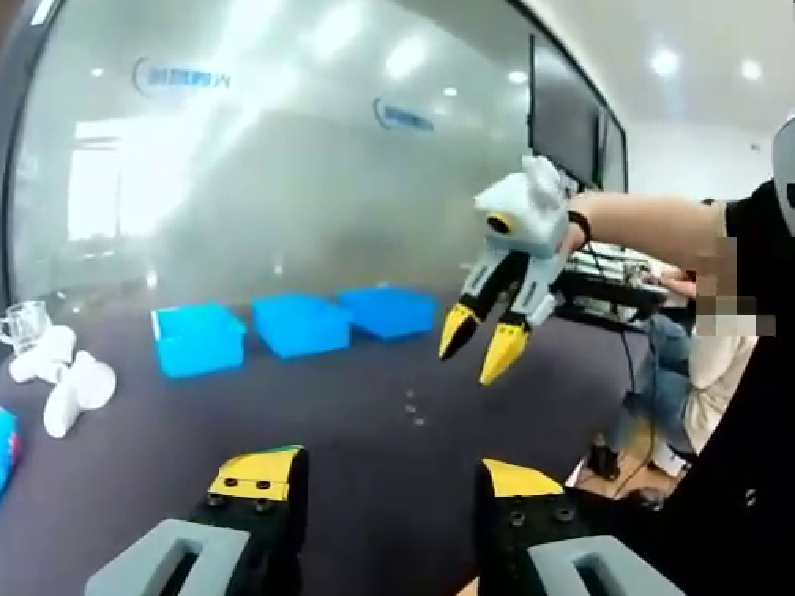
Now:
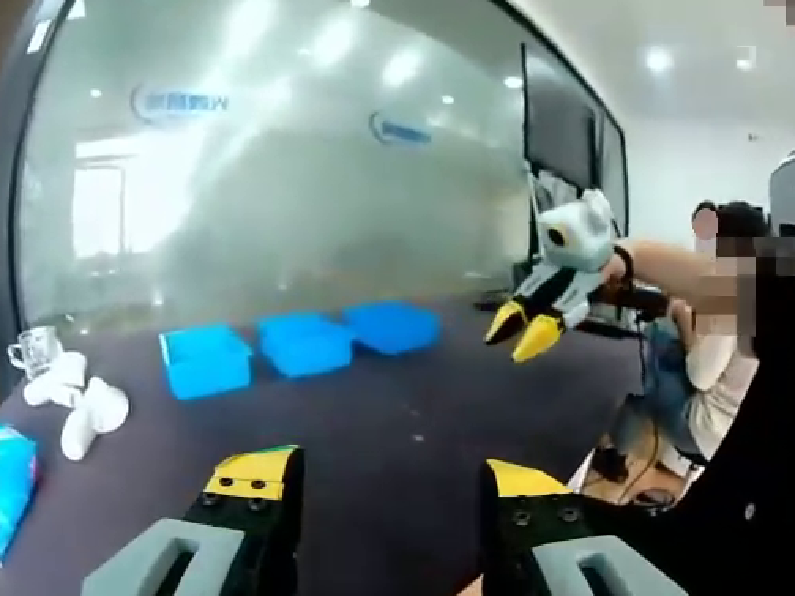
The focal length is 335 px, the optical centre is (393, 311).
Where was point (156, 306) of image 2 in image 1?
[150, 287]
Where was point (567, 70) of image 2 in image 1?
[573, 68]
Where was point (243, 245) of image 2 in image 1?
[241, 225]
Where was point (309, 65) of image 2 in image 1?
[315, 48]
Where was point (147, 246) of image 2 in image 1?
[143, 229]
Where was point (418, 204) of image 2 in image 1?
[419, 191]
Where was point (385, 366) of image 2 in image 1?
[383, 349]
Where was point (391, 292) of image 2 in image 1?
[389, 279]
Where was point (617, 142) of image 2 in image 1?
[619, 143]
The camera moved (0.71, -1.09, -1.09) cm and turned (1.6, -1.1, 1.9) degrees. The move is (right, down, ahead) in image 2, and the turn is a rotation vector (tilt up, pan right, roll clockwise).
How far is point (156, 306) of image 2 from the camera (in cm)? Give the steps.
In image 1: (150, 287)
Lens distortion: too large to triangulate
Depth ≈ 59.5 cm
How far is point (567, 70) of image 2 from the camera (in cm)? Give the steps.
In image 1: (573, 68)
Lens distortion: too large to triangulate
Depth ≈ 176.3 cm
